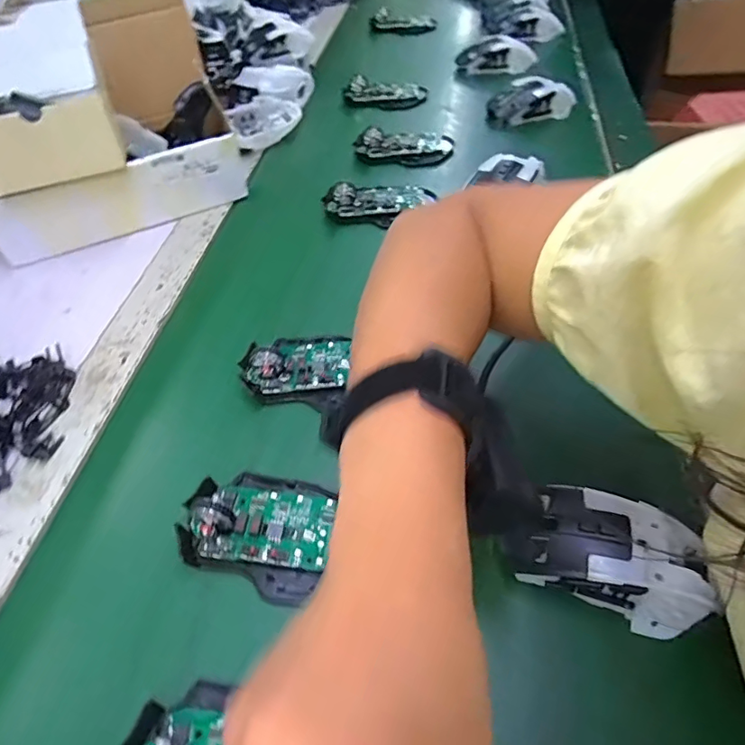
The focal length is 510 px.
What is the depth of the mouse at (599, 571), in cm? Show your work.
Opposite edges: (515, 535), (705, 619)
Physical size ≈ 11.1 cm
Size in pixels = √((705 − 515)² + (619 − 535)²) = 208 px
Distance from the camera = focal length × physical size ÷ size in pixels = 510 × 11.1 ÷ 208 = 27.2 cm
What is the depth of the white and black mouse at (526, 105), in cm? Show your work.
Opposite edges: (486, 111), (575, 96)
Physical size ≈ 11.3 cm
Size in pixels = √((575 − 486)² + (111 − 96)²) = 90 px
Distance from the camera = focal length × physical size ÷ size in pixels = 510 × 11.3 ÷ 90 = 64.0 cm
